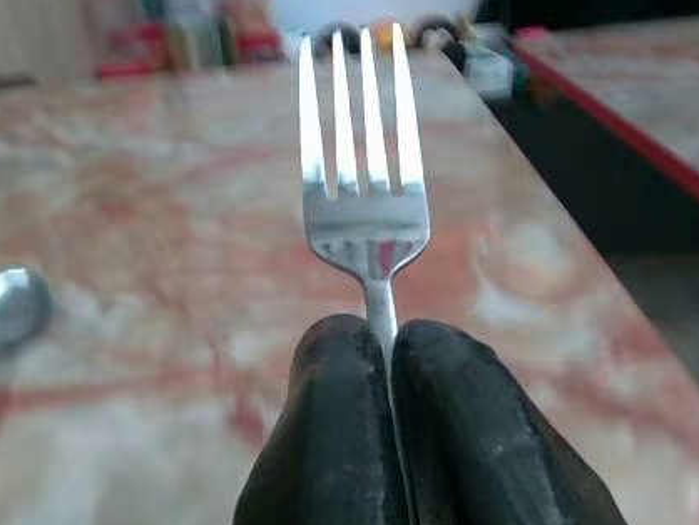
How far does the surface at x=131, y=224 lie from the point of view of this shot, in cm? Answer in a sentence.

The camera is 45 cm from the surface at x=131, y=224.

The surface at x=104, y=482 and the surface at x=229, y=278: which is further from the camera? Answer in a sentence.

My answer is the surface at x=229, y=278.

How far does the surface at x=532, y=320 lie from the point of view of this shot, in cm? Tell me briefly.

32 cm.

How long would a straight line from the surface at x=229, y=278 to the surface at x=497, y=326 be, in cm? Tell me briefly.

About 15 cm apart.

